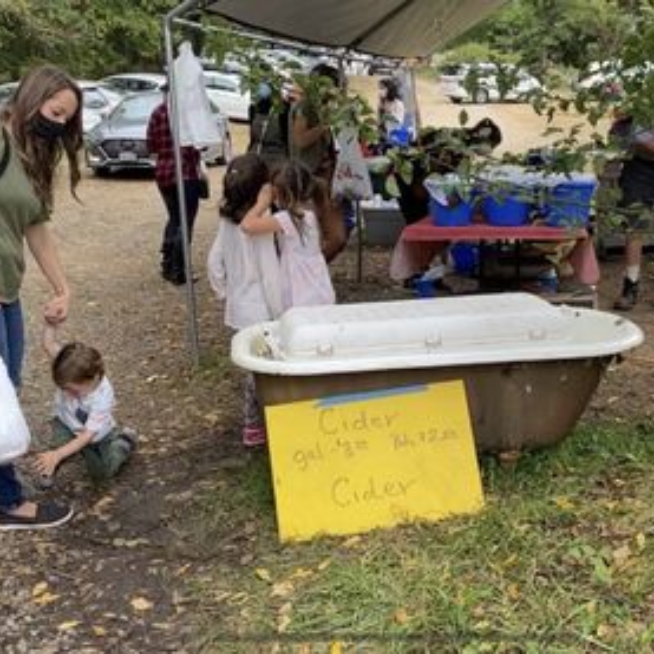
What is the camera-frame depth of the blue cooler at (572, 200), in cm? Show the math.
Opposite edges: (573, 174), (573, 227)
Actual size across the line of sight ≈ 25.4 cm
Size in the image = 227 - 174 = 53 px
Focal length ≈ 1030 px
Distance = focal length * actual size / size in the image = 1030 * 25.4 / 53 = 493.6 cm
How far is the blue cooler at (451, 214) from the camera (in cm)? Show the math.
Opposite edges: (429, 212), (473, 214)
Actual size across the line of sight ≈ 24.0 cm
Size in the image = sqrt((473 - 429)^2 + (214 - 212)^2) = 44 px
Distance = focal length * actual size / size in the image = 1030 * 24.0 / 44 = 561.8 cm
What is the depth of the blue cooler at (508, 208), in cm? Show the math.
Opposite edges: (482, 210), (530, 210)
Actual size across the line of sight ≈ 25.8 cm
Size in the image = 530 - 482 = 48 px
Distance = focal length * actual size / size in the image = 1030 * 25.8 / 48 = 553.6 cm
